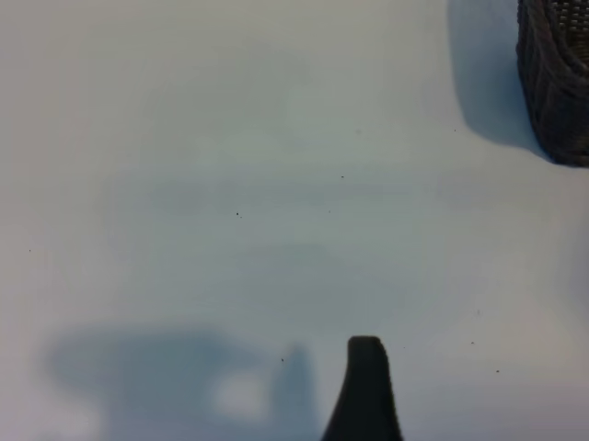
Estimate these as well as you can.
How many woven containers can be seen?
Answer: One
What is the Euclidean distance between pixel column 539, row 243 and the basket @ column 557, row 74? (Unit: centimetres) Leave out the unit.
Answer: 8.6
Tell me if the basket @ column 557, row 74 is beyond 10 centimetres from the camera. Answer yes or no.
Answer: yes
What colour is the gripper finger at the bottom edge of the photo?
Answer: Black
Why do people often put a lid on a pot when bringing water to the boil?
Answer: The lid keeps heat in, so the water boils sooner.
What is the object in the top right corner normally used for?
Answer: Holding or storing small items
